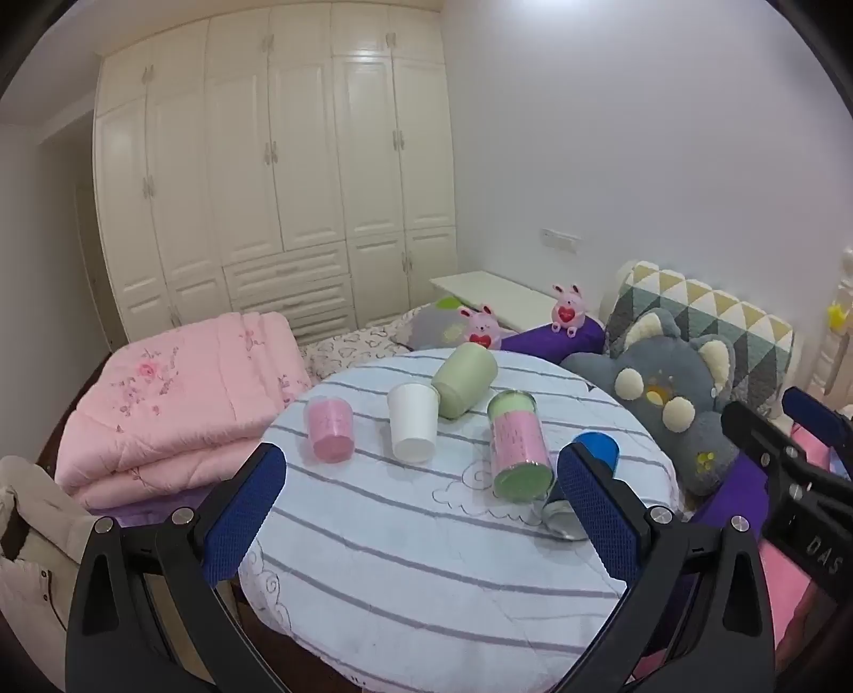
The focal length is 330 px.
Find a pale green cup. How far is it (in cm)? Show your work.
Position in the image: (463, 378)
Endpoints: (442, 364), (481, 397)
Apparent size = √((481 − 442)² + (397 − 364)²) = 51 px
Real size ≈ 7.5 cm
Distance from the camera = focal length × real size ÷ apparent size = 330 × 7.5 ÷ 51 = 48.5 cm
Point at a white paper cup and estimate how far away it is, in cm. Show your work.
Position in the image: (413, 403)
Endpoints: (413, 382), (413, 462)
Apparent size = 462 − 382 = 80 px
Real size ≈ 10.3 cm
Distance from the camera = focal length × real size ÷ apparent size = 330 × 10.3 ÷ 80 = 42.5 cm
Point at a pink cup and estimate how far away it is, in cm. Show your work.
Position in the image: (330, 415)
Endpoints: (328, 397), (332, 462)
Apparent size = √((332 − 328)² + (462 − 397)²) = 65 px
Real size ≈ 8.4 cm
Distance from the camera = focal length × real size ÷ apparent size = 330 × 8.4 ÷ 65 = 42.6 cm
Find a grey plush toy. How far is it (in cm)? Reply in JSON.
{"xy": [673, 383], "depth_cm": 67.8}
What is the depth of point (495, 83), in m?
1.363
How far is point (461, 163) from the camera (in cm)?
190.6
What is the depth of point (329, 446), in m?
0.383
